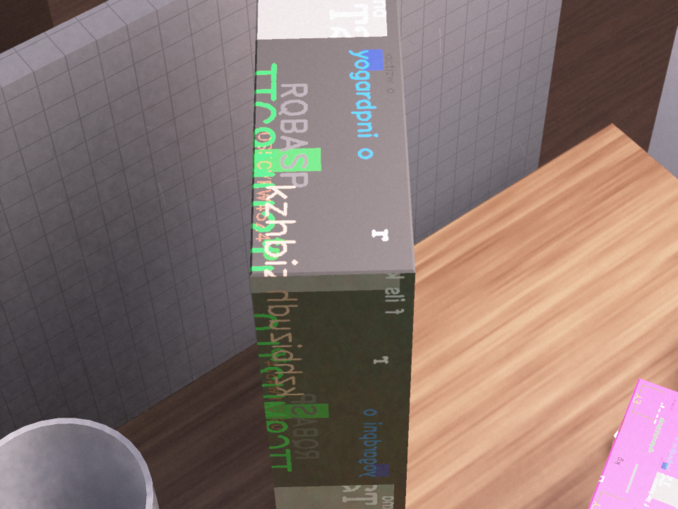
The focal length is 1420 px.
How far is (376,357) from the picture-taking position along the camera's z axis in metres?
0.505

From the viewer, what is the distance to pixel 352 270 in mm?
465

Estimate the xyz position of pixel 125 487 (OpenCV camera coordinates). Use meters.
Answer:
(-0.106, 0.116, 0.705)

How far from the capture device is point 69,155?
2.357 ft

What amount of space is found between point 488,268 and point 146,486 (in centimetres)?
28.4

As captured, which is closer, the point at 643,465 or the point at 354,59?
the point at 354,59

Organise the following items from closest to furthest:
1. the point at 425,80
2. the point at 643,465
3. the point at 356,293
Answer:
the point at 356,293 → the point at 643,465 → the point at 425,80

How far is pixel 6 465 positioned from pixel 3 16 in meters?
1.116

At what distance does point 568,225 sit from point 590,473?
169 millimetres

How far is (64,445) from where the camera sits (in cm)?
68.3

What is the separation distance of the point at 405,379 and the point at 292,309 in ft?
0.197

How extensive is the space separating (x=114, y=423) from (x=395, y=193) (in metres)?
0.477

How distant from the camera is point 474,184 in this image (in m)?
1.001

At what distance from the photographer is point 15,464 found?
67.8 cm

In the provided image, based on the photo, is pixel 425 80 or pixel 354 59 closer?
pixel 354 59

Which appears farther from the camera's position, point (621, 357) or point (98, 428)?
point (621, 357)

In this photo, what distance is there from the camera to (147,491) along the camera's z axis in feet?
2.116

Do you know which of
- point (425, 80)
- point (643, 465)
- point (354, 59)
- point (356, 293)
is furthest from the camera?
point (425, 80)

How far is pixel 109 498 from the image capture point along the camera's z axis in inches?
28.56

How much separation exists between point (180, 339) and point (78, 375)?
0.243 feet

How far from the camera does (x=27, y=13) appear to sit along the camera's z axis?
171.5 centimetres

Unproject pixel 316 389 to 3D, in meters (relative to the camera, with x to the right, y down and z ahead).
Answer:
(-0.008, 0.050, 0.522)

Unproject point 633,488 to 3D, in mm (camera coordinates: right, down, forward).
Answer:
(129, 102, 619)
